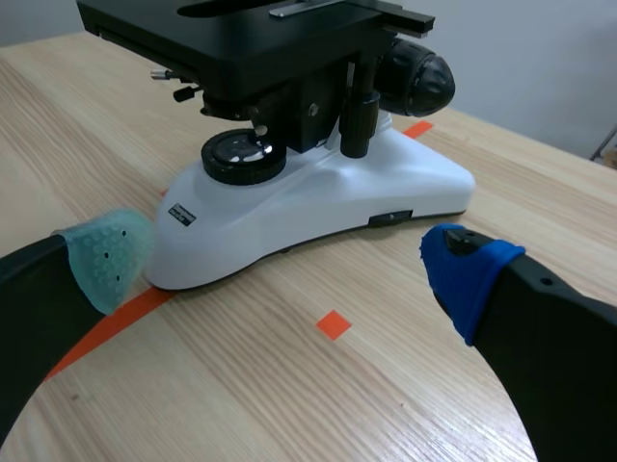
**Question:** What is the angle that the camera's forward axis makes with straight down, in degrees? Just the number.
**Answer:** 46

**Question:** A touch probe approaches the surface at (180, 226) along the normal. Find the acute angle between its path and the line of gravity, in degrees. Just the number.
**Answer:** 21

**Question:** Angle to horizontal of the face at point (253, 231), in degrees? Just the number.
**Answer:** 84

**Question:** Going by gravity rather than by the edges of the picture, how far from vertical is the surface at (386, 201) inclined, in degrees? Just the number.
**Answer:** 10

